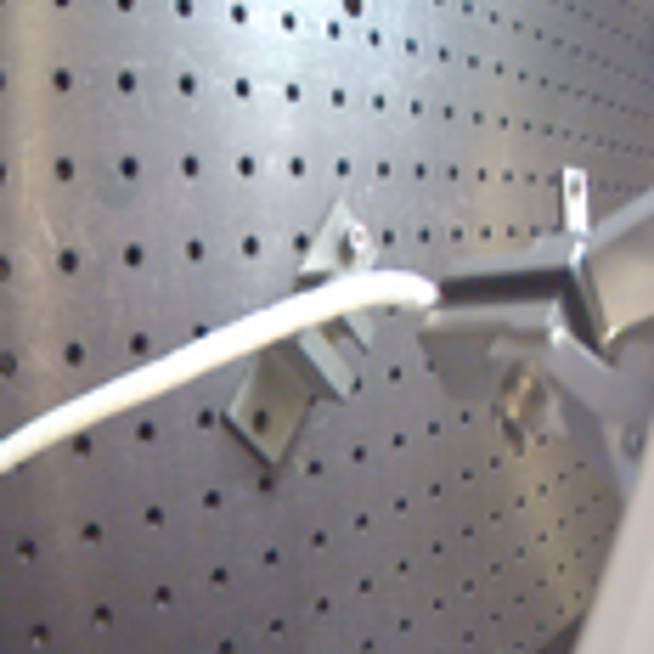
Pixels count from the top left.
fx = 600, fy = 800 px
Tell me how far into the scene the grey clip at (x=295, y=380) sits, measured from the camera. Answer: 0.248 metres.
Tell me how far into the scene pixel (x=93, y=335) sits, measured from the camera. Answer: 0.202 metres.
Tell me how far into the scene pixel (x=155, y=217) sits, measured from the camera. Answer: 0.216 metres.
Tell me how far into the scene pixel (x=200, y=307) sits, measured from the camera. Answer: 0.227 metres.
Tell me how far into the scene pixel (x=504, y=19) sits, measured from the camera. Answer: 0.342 metres.
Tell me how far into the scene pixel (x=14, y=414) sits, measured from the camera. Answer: 0.185 metres.
